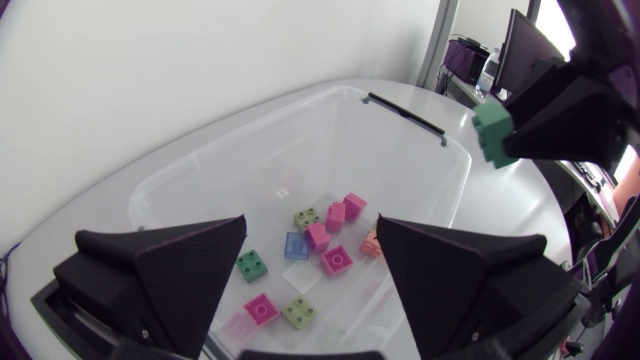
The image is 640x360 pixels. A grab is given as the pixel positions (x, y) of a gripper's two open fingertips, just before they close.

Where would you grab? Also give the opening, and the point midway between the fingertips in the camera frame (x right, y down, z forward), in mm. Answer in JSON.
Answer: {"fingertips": [[314, 273], [352, 255]], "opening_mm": 60, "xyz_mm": [32, 136, 282]}

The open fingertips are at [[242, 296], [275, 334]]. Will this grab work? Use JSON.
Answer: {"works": true}

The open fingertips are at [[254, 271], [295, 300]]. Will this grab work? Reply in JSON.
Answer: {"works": false, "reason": "misses"}

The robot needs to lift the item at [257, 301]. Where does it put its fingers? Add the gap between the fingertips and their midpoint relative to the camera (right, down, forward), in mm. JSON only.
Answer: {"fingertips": [[246, 285], [279, 339]], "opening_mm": 81, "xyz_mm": [-58, 179, 225]}

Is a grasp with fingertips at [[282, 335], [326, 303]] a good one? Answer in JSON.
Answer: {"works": true}

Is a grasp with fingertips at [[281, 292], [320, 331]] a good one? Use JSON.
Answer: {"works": true}

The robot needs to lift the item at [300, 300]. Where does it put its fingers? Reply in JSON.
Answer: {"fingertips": [[283, 296], [315, 330]]}

